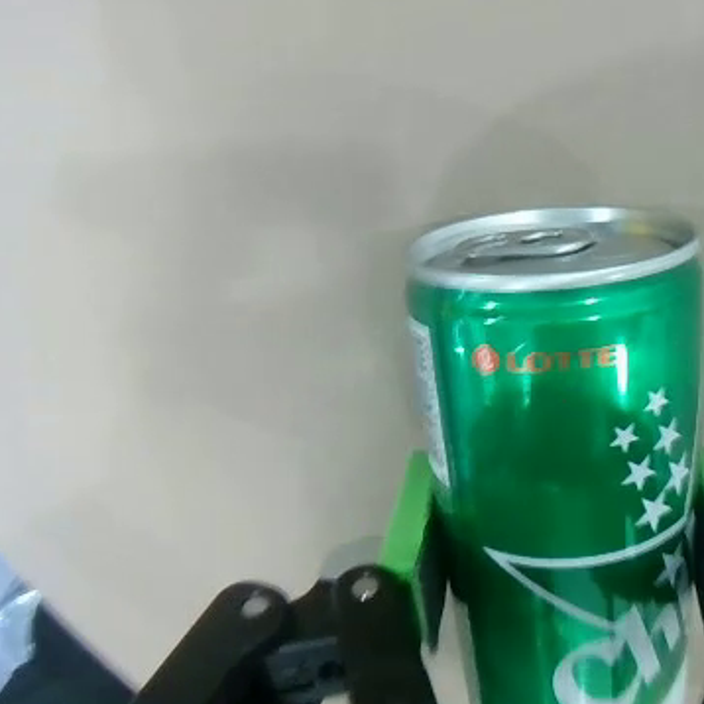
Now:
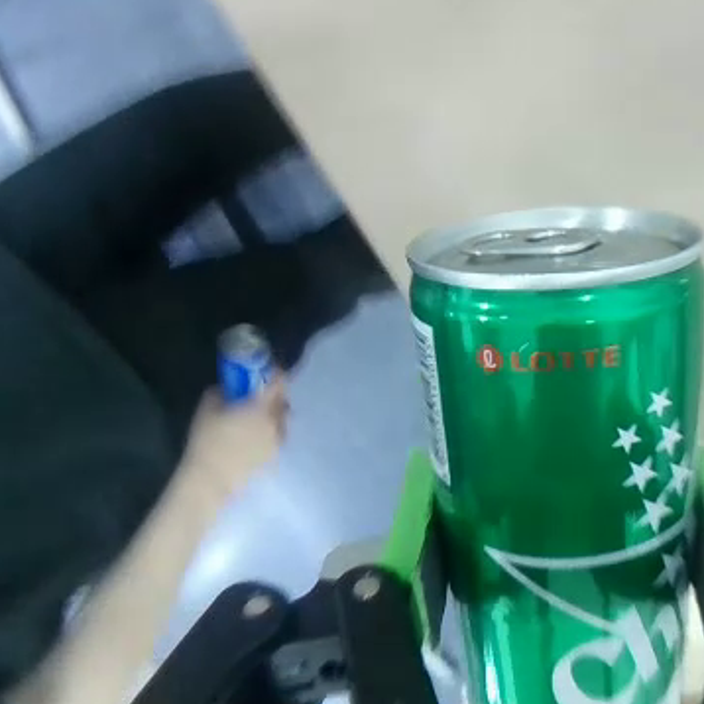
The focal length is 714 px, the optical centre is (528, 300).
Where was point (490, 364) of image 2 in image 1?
moved
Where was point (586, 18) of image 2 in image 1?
hidden
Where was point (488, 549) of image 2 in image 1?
moved
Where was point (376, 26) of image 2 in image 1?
hidden
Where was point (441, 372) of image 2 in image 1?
on the gripper
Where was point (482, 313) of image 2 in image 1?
moved
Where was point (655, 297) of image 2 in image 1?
moved
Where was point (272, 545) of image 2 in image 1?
out of view
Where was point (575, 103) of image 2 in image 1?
hidden
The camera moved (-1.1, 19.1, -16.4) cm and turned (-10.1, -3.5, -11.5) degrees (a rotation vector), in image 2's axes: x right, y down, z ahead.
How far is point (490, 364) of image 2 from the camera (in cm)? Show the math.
Same point in image 1: it moved, so can't triangulate
Estimated depth ≈ 10.7 cm
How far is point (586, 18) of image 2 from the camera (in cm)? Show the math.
Same point in image 1: hidden, so can't triangulate
Estimated depth ≈ 34.5 cm
